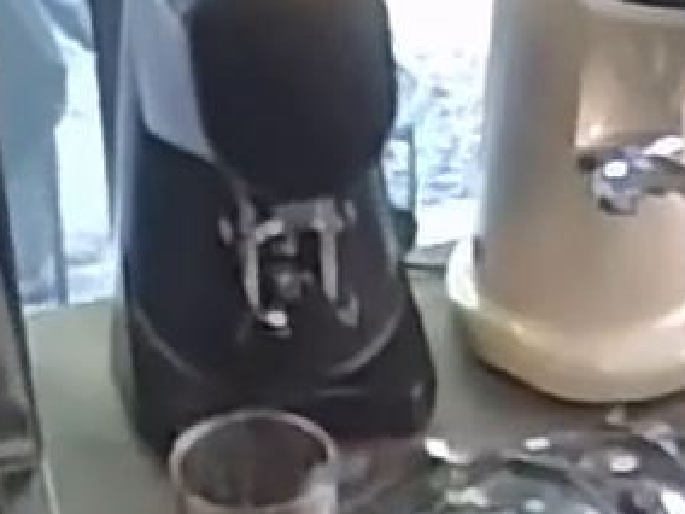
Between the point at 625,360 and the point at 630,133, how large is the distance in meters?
0.171

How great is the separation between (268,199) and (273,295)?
0.073m

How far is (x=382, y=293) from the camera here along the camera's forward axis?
4.302ft

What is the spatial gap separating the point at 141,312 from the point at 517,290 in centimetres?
26.6

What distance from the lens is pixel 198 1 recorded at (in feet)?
3.695

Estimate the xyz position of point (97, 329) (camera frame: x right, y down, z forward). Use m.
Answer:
(-0.186, 0.056, 1.457)

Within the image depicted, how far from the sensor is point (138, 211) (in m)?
1.293

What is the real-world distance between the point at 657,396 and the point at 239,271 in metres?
0.328

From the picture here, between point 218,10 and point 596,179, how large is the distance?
0.277 meters

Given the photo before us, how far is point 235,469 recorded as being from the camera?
110.2 centimetres

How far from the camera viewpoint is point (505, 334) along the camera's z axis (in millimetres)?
1400

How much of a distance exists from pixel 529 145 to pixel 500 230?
0.074 m

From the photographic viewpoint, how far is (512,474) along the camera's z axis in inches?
49.60

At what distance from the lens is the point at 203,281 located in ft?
4.228

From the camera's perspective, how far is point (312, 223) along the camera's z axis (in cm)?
122.1

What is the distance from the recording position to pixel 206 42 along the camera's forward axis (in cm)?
113.1

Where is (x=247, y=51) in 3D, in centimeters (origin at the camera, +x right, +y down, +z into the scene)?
(-5.7, -12.4, 114.7)

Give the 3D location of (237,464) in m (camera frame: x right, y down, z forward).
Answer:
(-0.061, 0.121, 1.100)
